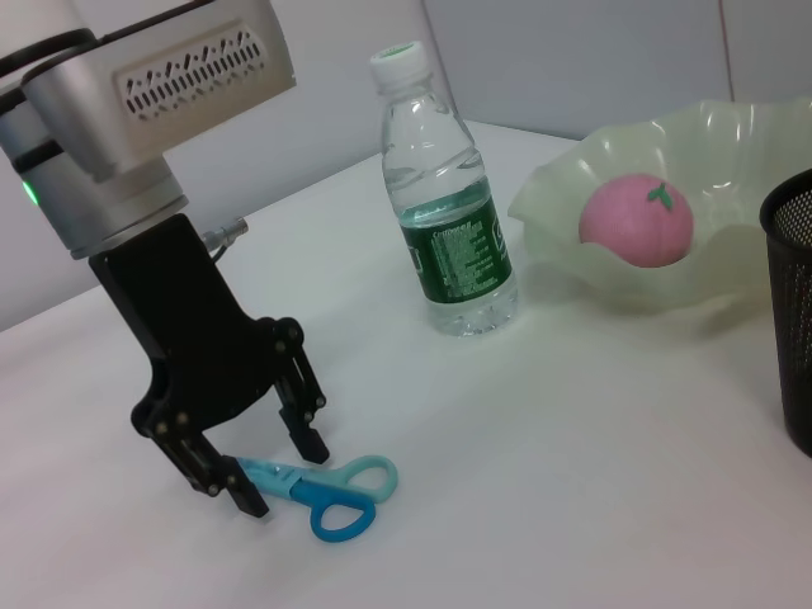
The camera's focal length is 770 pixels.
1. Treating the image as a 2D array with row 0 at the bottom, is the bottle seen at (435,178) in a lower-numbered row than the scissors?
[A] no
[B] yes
A
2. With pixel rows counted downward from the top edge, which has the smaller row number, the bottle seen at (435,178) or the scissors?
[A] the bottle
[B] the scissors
A
